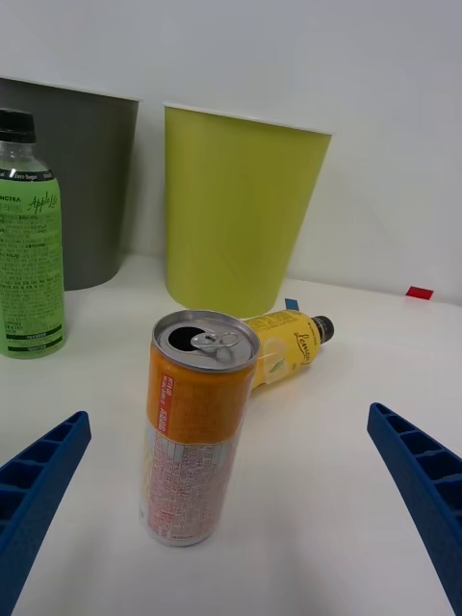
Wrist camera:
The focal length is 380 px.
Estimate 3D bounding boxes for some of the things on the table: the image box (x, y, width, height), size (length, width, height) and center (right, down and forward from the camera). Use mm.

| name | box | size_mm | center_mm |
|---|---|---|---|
| orange beverage can | [141, 310, 119, 236] | [49, 49, 134] | [-22, 74, 210] |

